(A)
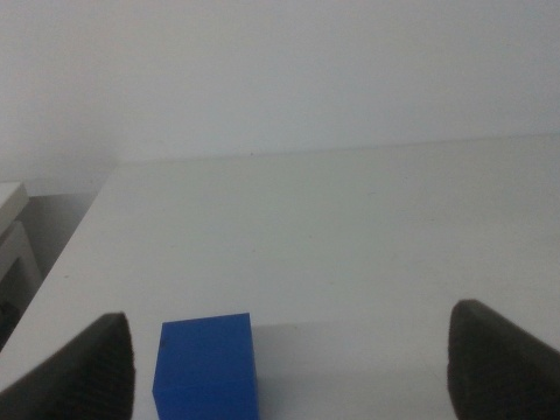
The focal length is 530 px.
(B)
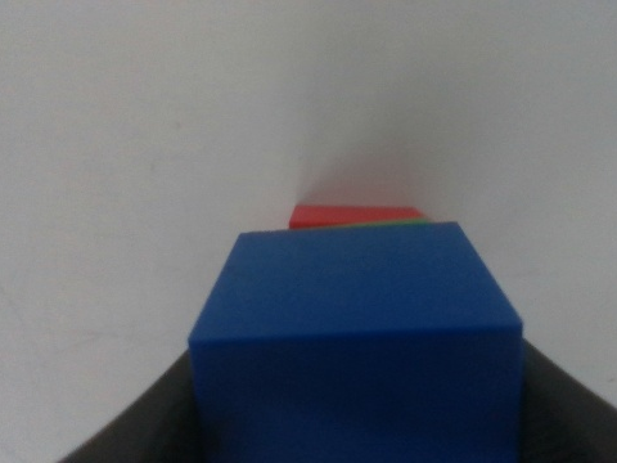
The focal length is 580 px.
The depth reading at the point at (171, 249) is 25 cm.
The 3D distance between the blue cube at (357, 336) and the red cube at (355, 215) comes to 15 cm.
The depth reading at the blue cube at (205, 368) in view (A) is 28 cm.
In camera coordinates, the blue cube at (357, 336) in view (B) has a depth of 10 cm.
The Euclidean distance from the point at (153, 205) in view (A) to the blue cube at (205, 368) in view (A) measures 32 cm.
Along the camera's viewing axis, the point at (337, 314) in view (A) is 39 cm out.
